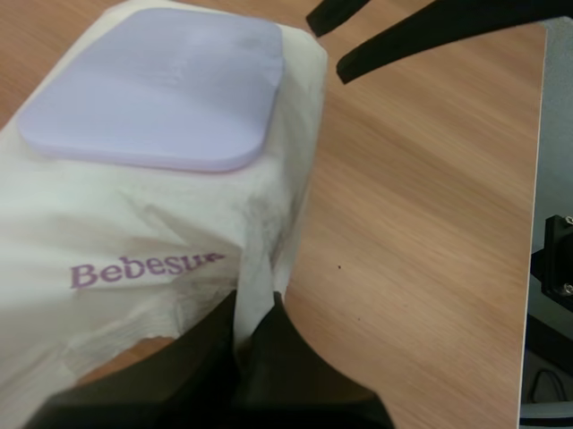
How far off is the spot at pixel <492, 361> from whoever took this picture?
~20.2 cm
I need the actual distance from the lid @ <161, 84> to the spot at pixel <175, 30>, not the on-screen one.
~4.2 cm
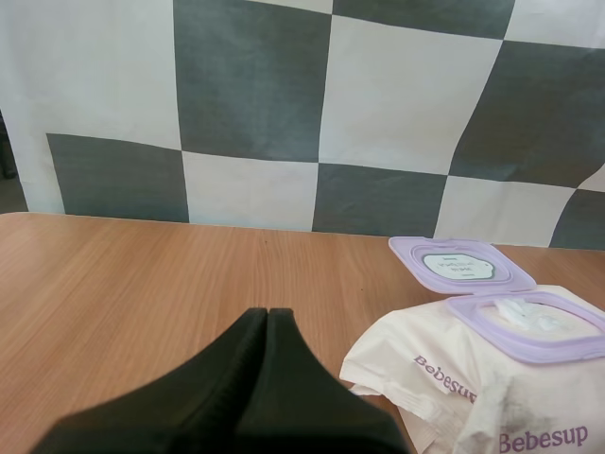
How far off is the spot at pixel <509, 308> from whoever took this picture?
~23.5 cm
I need the actual distance from the pack @ <492, 379> to the spot at pixel <509, 308>, not the on-screen one.
~6.5 cm
